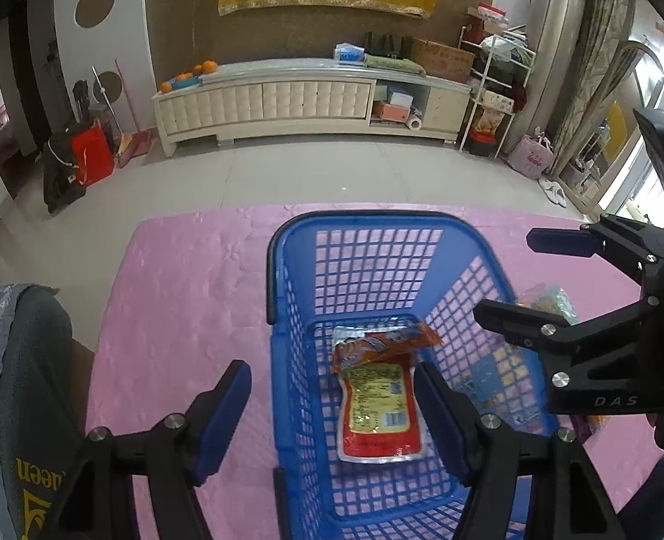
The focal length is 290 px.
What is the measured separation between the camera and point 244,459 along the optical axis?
0.206m

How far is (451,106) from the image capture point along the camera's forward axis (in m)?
1.352

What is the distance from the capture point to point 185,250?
351 millimetres

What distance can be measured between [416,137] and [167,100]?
4.670 feet

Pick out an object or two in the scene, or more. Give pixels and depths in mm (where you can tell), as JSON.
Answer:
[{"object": "orange snack packet", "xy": [384, 344], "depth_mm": 255}, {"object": "grey cushioned seat", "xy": [10, 372]}, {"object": "pink cover", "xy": [187, 292], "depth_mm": 311}, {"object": "cream TV cabinet", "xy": [308, 102], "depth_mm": 1272}, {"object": "blue plastic basket", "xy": [280, 274], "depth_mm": 182}]

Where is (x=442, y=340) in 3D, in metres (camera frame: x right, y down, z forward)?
(0.111, 0.069, 0.265)

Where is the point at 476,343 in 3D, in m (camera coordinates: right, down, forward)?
(0.126, 0.062, 0.220)

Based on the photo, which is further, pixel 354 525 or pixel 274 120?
pixel 274 120

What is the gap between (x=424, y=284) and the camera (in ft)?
0.933

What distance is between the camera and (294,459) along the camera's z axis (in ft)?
0.382

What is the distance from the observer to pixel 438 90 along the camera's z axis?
4.159 feet

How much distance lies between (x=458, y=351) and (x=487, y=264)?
0.088 meters

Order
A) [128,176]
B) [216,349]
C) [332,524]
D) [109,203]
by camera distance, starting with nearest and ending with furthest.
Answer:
[332,524] → [216,349] → [109,203] → [128,176]

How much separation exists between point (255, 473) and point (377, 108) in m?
1.643

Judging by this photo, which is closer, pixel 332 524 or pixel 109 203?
pixel 332 524

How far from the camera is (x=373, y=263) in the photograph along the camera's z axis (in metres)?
0.260

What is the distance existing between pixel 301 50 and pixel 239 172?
87.5 centimetres

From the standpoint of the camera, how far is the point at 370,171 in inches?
50.59
